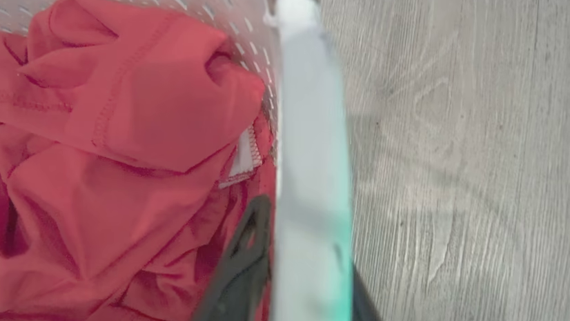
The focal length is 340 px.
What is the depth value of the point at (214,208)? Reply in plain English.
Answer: From where the picture was taken, the point at (214,208) is about 15.4 cm away.
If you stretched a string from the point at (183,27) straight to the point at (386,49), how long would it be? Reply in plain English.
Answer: The vector from the point at (183,27) to the point at (386,49) has a length of 19.8 cm.
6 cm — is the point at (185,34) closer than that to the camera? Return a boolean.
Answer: false
